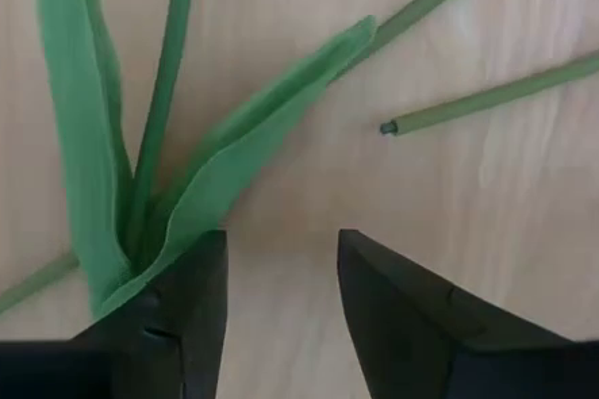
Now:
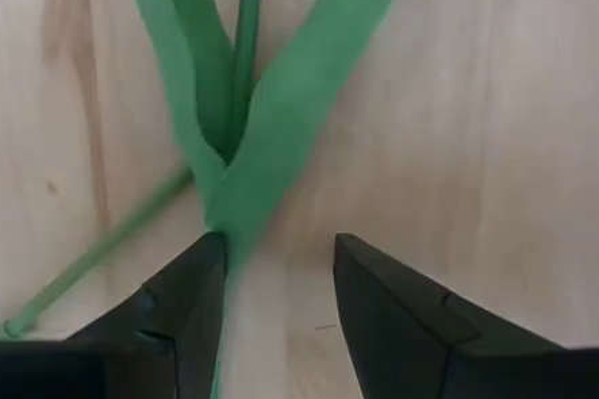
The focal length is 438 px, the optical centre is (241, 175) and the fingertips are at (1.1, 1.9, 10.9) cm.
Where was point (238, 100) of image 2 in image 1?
[139, 208]
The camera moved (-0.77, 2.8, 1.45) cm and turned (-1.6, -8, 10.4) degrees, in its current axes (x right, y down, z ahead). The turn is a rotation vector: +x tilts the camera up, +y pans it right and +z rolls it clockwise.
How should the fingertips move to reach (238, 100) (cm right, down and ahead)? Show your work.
In image 1: (139, 208)
Lens distortion: small
Without the rotation = (139, 208) rotated by (1.6, 8, -10.4) degrees = (208, 207)
Disparity in y = 207 − 100 = 107 px
Pixels from centre = 207 − 175 = 32 px
Depth = (focal length × move down − pixels from centre × move ahead) ÷ disparity = (438 × 2.8 − 32 × 1.45) ÷ 107 = (1226.4 − 46.4) ÷ 107 = 1180 ÷ 107 = 11.0 cm
Right of the camera = (x − centre x) × depth ÷ focal length = (238 − 241) × 11.0 ÷ 438 = -0.1 cm
Down from the camera = (y − centre y) × depth ÷ focal length = (100 − 175) × 11.0 ÷ 438 = -1.9 cm
Offset = (right, down, depth) − fingertips = (-0.1, -1.9, 11.0) − (1.1, 1.9, 10.9) = (-1.2, -3.8, 0.1) cm
Between the fingers? no
